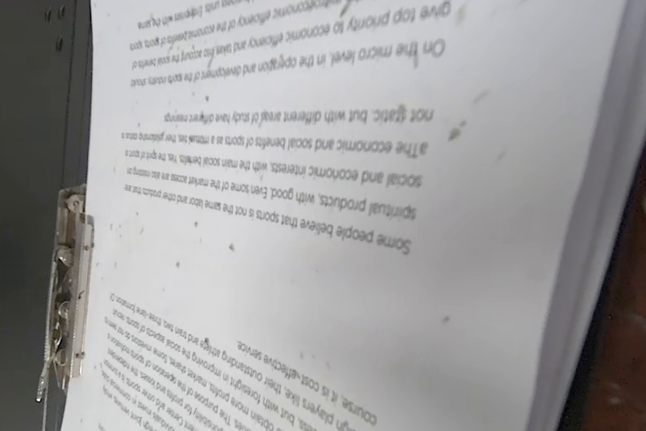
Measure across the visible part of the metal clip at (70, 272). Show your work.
Actual span ~ 9.5 cm
Endpoints: (59, 386), (80, 186)
Apparent span = sqrt((80 - 59)**2 + (386 - 186)**2) = 201 px
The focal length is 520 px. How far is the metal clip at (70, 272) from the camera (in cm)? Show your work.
Depth = focal length * actual span / apparent span = 520 * 9.5 / 201 = 24.6 cm
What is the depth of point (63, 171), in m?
0.267
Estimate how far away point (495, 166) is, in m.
0.098
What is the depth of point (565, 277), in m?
0.090
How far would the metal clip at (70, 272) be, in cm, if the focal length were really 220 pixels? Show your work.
Depth = focal length * actual span / apparent span = 220 * 9.5 / 201 = 10.4 cm
